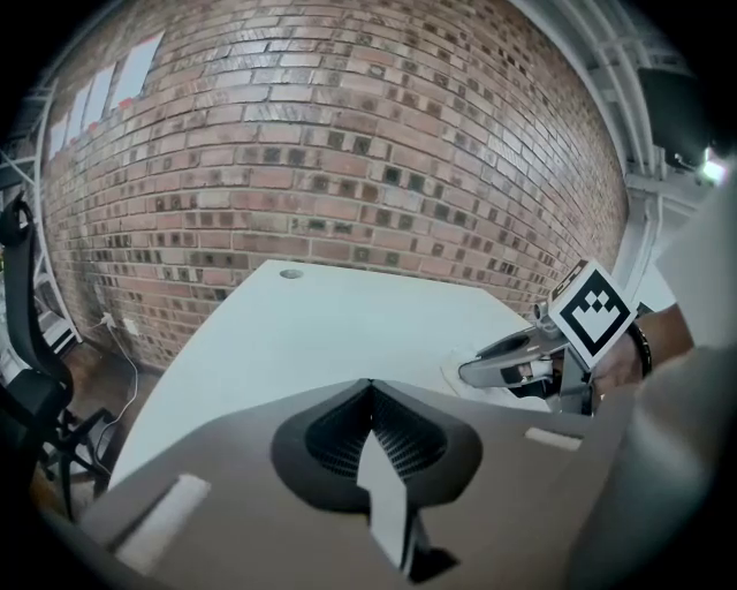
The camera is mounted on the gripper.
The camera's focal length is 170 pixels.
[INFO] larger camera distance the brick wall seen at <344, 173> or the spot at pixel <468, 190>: the spot at pixel <468, 190>
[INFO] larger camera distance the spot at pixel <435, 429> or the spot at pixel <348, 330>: the spot at pixel <348, 330>
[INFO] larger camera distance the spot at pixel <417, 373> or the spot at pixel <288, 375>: the spot at pixel <417, 373>
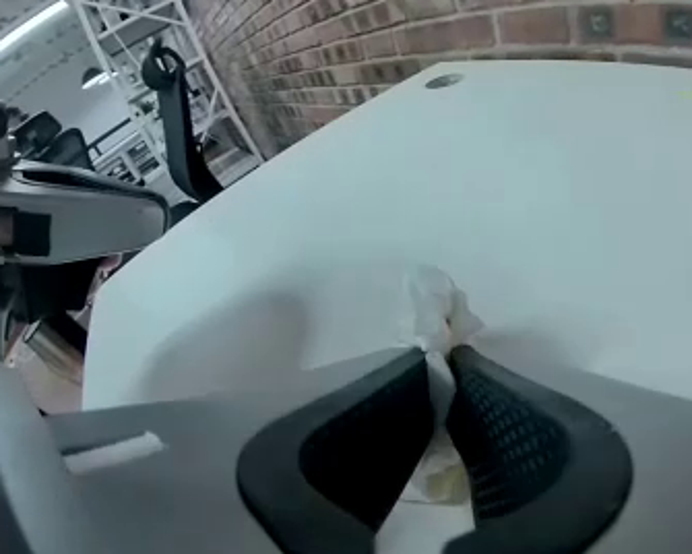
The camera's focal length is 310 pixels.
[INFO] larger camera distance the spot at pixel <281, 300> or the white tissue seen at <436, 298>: the spot at pixel <281, 300>
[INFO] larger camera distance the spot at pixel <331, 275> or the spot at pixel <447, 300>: the spot at pixel <331, 275>
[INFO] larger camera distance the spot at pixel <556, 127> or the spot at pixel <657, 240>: the spot at pixel <556, 127>
